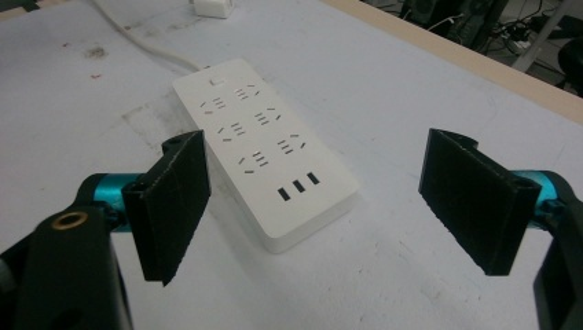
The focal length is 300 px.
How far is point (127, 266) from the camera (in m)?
0.22
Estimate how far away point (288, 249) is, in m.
0.23
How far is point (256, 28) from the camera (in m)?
0.44
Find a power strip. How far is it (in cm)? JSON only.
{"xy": [294, 187], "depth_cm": 23.2}
